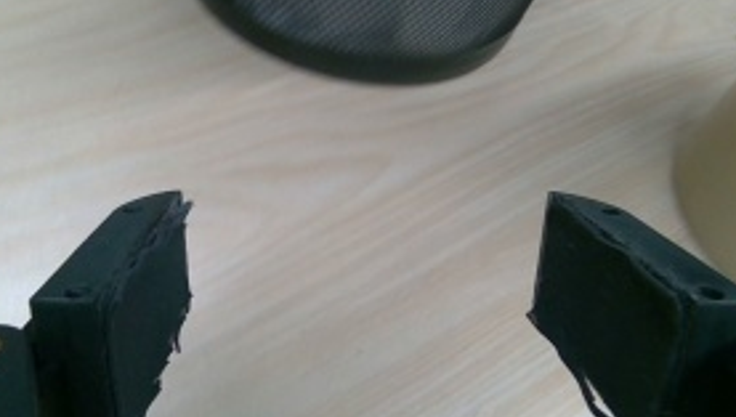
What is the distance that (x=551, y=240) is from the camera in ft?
0.336

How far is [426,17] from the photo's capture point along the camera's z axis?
24.6 cm

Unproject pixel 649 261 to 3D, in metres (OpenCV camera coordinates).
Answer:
(0.038, 0.007, 0.081)

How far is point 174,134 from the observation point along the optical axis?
229mm

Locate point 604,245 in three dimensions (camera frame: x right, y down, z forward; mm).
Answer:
(35, 5, 88)

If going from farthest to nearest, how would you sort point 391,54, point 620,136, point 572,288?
point 620,136
point 391,54
point 572,288

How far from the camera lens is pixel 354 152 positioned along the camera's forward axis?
248mm

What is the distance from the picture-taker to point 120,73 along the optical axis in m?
0.240

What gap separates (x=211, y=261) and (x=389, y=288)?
0.065 m

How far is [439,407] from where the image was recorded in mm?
194

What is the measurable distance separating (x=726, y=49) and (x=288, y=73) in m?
0.280

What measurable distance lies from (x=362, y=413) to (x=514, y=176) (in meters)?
0.130

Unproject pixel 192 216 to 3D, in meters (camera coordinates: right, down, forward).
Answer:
(-0.065, 0.003, 0.210)

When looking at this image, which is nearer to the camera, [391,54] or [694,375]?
[694,375]

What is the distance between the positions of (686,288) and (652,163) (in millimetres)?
240

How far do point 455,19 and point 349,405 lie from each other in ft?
0.543

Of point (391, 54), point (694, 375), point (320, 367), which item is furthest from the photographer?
point (391, 54)

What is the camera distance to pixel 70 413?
6.9 centimetres

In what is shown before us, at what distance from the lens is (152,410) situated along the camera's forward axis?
0.556 ft

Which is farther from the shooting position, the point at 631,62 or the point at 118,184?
the point at 631,62

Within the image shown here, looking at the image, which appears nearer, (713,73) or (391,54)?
(391,54)

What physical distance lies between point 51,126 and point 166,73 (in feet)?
0.178

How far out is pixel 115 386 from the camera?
69mm
